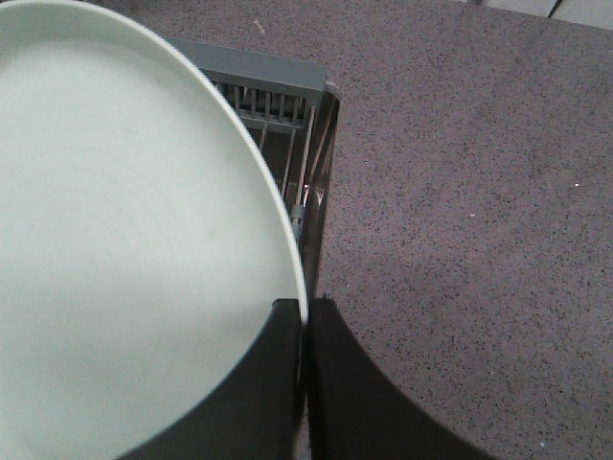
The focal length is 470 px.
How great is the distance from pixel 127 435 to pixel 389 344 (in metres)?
0.264

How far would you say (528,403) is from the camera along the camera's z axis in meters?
0.377

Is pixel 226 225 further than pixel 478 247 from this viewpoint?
No

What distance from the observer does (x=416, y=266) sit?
42.5 cm

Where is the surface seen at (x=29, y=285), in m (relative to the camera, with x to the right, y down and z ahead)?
(-0.098, 0.025, 0.169)

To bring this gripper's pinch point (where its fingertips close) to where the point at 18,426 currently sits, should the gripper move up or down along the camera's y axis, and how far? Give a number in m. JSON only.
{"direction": "down", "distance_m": 0.043}

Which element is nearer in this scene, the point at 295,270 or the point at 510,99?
the point at 295,270

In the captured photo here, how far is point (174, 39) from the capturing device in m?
0.522

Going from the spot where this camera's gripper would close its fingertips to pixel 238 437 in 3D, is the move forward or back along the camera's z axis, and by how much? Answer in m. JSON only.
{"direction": "back", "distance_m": 0.058}

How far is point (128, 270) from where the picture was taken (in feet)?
0.540

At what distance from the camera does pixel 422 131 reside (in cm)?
49.9

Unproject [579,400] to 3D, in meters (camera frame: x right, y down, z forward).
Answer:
(0.217, 0.147, 0.382)

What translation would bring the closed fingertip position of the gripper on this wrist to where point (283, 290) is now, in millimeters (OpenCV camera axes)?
(-7, -6, 29)

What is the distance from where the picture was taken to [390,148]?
19.10 inches

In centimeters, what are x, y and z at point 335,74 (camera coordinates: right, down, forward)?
(3.2, -15.5, 52.5)

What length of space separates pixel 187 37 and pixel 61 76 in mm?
398

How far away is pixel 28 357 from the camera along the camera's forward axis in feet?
0.552

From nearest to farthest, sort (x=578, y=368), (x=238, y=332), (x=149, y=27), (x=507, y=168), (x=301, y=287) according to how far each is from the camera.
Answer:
1. (x=301, y=287)
2. (x=238, y=332)
3. (x=578, y=368)
4. (x=507, y=168)
5. (x=149, y=27)

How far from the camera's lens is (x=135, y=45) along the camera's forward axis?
15.4 cm

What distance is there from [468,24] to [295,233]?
355 mm

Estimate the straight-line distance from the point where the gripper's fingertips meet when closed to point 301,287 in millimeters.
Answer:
15

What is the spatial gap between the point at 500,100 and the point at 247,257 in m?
0.463

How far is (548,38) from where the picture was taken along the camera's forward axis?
0.585m

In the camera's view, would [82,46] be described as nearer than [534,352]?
Yes

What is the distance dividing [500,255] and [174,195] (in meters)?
0.357

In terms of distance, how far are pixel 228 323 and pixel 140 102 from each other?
8.0 cm

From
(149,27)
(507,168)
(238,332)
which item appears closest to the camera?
(238,332)
